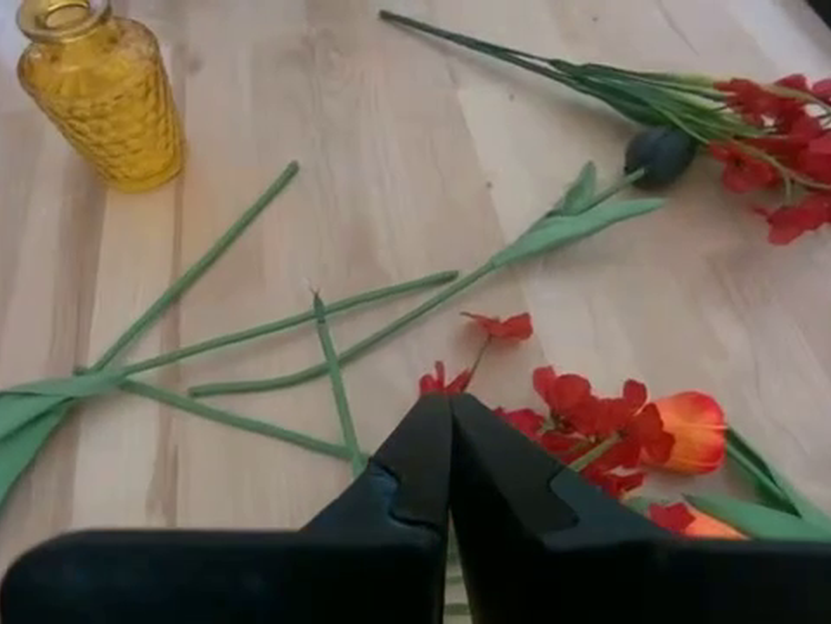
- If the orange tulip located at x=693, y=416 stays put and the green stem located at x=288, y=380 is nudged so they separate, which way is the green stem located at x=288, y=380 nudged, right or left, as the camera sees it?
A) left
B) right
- A) left
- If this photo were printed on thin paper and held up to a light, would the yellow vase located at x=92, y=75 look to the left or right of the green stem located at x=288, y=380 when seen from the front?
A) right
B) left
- B) left
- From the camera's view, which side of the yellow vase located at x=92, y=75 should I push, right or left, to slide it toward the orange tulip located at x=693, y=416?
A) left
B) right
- A) left
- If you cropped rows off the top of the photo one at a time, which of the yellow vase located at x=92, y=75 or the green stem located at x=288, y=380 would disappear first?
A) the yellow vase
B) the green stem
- A) the yellow vase
